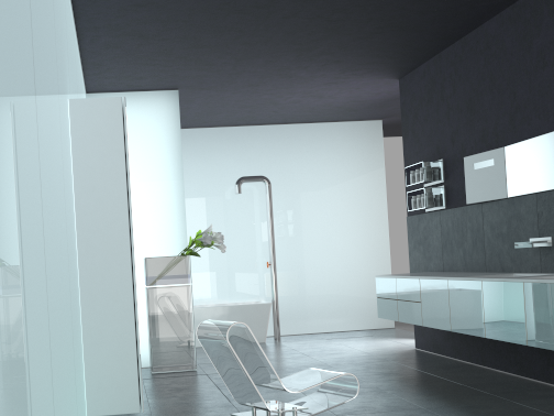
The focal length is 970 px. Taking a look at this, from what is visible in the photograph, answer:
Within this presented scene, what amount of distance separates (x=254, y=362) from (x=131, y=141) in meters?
5.63

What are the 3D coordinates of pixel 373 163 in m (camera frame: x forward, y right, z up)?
(17.77, 1.73, 0.80)

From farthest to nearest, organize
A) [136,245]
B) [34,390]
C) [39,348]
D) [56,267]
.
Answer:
[136,245] > [56,267] > [39,348] > [34,390]

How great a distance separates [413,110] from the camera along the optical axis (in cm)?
1334

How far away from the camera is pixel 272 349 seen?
584 inches

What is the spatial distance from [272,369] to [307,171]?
9.61 metres

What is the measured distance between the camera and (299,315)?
57.1 ft

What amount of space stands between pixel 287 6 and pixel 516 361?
4375 mm

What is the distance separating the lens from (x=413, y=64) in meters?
12.9

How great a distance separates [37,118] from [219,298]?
13.7 meters

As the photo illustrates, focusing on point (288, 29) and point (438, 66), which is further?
point (438, 66)

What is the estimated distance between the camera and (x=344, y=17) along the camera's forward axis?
10.1m

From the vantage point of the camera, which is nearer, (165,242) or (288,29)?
(288,29)

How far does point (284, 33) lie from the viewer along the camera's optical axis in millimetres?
10594

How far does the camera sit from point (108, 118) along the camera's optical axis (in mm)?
6804

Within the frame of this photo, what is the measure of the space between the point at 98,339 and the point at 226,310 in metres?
9.34

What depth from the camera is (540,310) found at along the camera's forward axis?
795 cm

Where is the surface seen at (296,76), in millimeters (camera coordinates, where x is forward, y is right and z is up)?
(13124, 250, 1747)

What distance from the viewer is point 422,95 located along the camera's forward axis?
1295 centimetres

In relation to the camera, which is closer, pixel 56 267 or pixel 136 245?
pixel 56 267

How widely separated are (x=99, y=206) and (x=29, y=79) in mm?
3482

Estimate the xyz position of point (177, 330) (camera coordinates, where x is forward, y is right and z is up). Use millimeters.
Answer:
(12421, -1279, -1575)

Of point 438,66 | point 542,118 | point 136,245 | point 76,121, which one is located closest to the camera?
point 76,121
